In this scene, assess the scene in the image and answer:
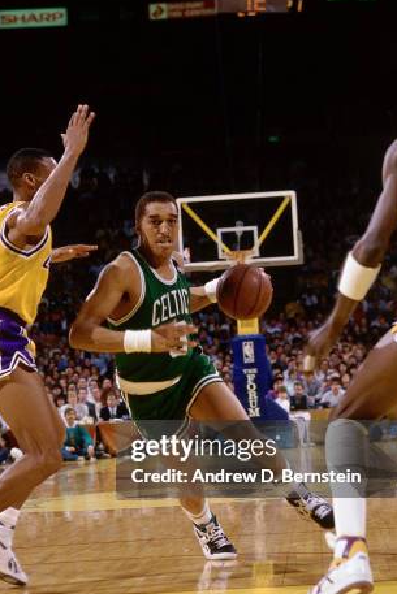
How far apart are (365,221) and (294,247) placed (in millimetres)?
8364

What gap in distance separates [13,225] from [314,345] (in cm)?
174

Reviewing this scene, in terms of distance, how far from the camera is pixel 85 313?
14.4ft

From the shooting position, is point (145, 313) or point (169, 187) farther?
point (169, 187)

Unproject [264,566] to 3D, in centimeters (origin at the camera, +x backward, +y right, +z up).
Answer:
(-441, 32, -130)

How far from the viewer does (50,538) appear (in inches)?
225

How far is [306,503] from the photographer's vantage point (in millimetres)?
4507

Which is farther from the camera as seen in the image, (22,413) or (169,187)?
(169,187)

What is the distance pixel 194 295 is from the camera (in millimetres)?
5203

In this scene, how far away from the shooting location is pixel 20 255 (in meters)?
4.17

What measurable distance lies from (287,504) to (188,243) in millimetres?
8678

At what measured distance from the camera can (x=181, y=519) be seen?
6425mm

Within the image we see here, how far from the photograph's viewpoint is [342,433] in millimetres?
3048

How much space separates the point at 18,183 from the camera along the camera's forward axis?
4.43 metres

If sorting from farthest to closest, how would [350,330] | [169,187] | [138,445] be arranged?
[169,187] → [350,330] → [138,445]

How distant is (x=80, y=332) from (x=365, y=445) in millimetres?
1753

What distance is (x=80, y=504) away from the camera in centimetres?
764

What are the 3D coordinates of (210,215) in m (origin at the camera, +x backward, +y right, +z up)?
(-14.25, 0.18, 1.26)

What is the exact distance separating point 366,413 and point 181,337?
49.3 inches

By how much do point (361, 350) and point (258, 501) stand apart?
329 inches

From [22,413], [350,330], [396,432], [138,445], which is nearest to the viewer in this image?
[22,413]

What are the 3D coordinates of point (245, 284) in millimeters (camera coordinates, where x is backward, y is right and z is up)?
(-5177, 262, 73)
